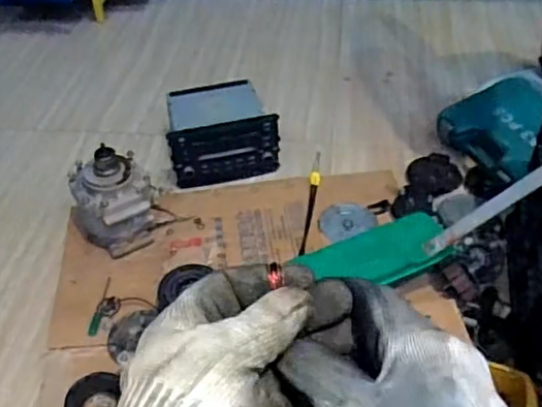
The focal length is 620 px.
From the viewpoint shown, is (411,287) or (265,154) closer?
(411,287)

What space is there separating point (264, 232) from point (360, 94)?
509mm

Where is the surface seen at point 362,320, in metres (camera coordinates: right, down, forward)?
(0.046, 0.058, 0.310)

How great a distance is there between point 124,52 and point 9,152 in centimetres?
48.8

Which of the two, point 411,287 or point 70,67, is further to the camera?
point 70,67

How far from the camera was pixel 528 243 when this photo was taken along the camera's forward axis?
950 mm

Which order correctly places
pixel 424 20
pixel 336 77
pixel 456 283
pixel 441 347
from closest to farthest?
pixel 441 347, pixel 456 283, pixel 336 77, pixel 424 20

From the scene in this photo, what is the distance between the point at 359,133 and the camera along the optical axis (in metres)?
1.345

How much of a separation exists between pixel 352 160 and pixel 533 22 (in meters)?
0.732

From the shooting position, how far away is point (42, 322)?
1015 millimetres

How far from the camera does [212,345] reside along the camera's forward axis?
0.878 feet

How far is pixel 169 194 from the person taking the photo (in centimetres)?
122.4

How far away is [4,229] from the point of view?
1.168 metres

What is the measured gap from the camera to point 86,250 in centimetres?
111.5

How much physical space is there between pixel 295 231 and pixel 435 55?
720 mm

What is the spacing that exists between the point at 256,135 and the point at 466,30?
30.35 inches

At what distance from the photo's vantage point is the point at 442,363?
0.269 metres

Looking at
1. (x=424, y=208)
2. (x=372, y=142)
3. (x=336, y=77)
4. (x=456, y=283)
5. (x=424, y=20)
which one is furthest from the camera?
(x=424, y=20)

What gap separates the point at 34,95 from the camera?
1562 mm

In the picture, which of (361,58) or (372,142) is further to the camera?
(361,58)

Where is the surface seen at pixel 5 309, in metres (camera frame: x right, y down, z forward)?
(-0.456, 0.182, 1.040)

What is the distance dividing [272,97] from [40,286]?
0.703 metres

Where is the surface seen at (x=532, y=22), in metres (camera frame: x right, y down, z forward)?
(0.673, -0.468, 1.639)
